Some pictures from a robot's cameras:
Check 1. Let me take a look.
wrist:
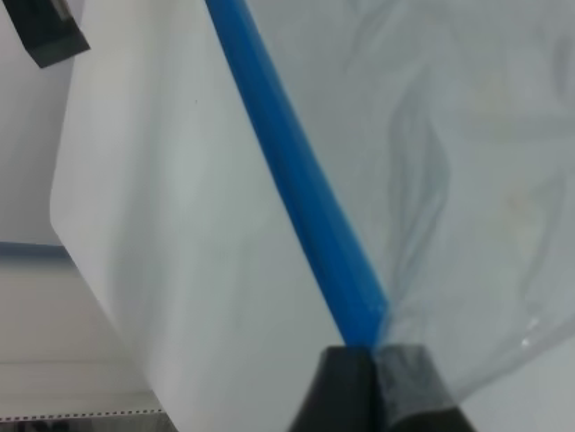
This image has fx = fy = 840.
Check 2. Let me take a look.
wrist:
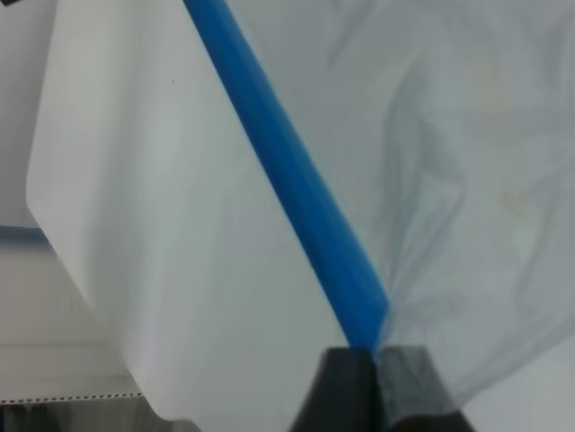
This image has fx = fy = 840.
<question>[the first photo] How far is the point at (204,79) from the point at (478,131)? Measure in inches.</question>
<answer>It comes to 9.3 in.</answer>
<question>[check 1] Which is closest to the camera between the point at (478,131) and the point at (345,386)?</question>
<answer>The point at (345,386) is nearer.</answer>
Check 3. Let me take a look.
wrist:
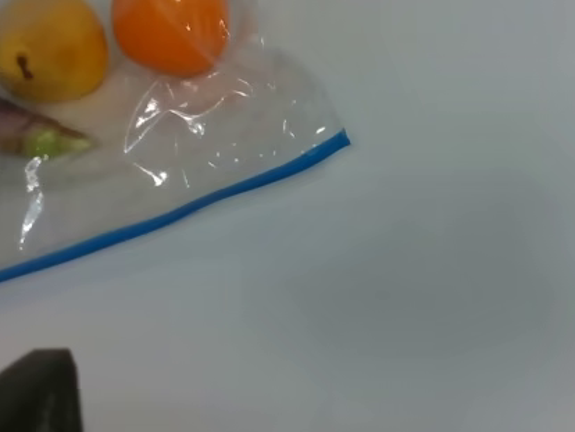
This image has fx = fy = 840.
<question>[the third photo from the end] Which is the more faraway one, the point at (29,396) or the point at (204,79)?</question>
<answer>The point at (29,396) sits farther back.</answer>
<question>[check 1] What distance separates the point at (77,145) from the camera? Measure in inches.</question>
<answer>About 27.5 in from the camera.</answer>
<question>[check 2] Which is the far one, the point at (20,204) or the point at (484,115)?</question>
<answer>The farther one is the point at (20,204).</answer>
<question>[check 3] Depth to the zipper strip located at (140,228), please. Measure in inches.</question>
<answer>Somewhere near 18.7 in.</answer>
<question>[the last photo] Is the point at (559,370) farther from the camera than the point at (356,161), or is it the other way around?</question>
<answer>Farther: the point at (356,161)</answer>
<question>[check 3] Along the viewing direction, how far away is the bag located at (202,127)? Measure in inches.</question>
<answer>Its depth is about 20.4 in.</answer>
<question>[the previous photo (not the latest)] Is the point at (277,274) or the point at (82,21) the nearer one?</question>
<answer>It looks like the point at (277,274) is nearer.</answer>
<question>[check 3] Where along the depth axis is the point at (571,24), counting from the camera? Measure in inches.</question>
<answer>Somewhere near 20.9 in.</answer>
